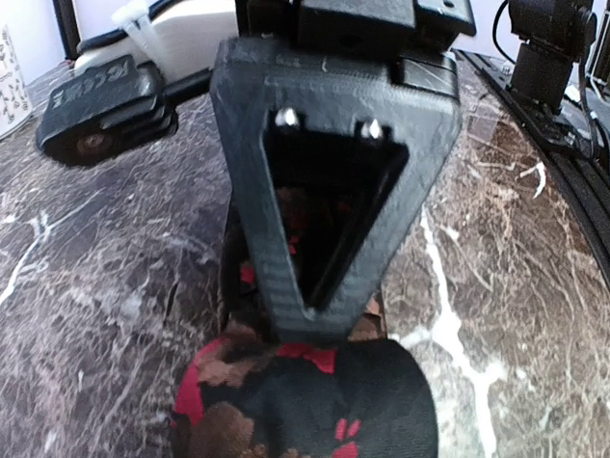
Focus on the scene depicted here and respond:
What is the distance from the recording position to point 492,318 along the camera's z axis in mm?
125

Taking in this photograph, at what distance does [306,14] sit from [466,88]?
0.322 metres

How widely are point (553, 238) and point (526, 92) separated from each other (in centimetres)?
20.6

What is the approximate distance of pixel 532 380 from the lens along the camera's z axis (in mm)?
103

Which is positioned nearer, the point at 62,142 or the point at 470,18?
the point at 470,18

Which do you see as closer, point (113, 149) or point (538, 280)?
point (113, 149)

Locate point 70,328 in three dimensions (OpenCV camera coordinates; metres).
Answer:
(-0.103, 0.044, 0.116)

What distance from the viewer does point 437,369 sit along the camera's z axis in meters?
0.110

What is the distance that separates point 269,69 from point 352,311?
68mm

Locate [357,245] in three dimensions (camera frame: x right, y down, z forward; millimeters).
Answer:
(14, 4, 90)

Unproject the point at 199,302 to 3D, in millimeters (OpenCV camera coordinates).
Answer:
(-43, 30, 130)

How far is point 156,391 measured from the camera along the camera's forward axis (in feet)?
0.334

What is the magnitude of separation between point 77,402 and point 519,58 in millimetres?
436

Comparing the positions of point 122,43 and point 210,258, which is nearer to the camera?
point 122,43

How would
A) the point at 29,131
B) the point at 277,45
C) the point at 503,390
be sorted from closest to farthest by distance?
1. the point at 277,45
2. the point at 503,390
3. the point at 29,131

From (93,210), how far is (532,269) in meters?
0.246

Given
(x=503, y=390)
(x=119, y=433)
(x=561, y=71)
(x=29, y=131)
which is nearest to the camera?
(x=119, y=433)

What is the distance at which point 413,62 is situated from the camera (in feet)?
0.258

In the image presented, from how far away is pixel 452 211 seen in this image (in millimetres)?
172

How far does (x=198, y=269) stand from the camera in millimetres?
142

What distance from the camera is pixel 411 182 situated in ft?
0.279

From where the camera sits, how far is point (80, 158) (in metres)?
0.106

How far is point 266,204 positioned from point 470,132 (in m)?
0.223
